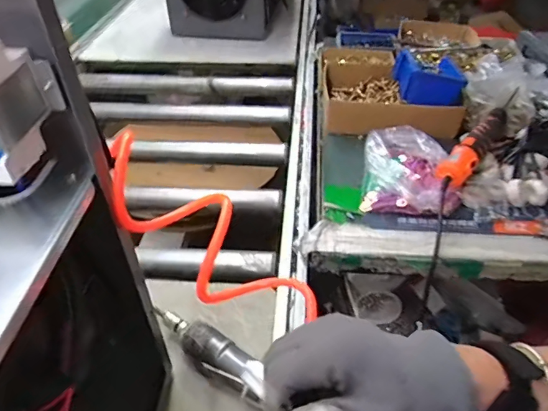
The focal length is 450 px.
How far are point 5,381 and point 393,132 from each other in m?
0.653

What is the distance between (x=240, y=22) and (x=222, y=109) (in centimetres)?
33.6

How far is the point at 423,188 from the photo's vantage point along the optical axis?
68.6cm

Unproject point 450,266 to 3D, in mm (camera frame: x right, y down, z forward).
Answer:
(249, 86, 632)

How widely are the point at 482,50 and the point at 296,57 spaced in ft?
1.536

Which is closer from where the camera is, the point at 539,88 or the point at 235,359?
the point at 235,359

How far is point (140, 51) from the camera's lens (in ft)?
4.422

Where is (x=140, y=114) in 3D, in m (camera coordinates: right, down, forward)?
(-0.315, -0.215, 1.076)

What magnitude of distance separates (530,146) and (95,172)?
67.1cm

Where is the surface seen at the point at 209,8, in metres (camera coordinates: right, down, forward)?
(-0.176, -0.536, 1.223)

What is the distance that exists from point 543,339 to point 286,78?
80.4 cm

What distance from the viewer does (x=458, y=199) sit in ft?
2.232

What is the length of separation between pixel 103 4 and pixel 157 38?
603 millimetres

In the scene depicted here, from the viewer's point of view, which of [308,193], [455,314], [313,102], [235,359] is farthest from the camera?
[313,102]

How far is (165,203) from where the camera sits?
0.810 metres

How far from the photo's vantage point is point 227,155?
0.956m

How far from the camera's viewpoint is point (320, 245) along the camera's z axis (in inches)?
25.37

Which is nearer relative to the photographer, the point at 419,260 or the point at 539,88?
the point at 419,260

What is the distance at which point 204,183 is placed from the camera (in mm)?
1034

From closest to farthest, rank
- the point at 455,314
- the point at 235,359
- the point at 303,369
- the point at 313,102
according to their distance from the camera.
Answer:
the point at 303,369
the point at 235,359
the point at 455,314
the point at 313,102

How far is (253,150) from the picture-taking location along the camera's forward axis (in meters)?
0.934

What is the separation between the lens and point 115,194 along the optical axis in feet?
1.159

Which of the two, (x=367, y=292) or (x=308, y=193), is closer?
(x=308, y=193)
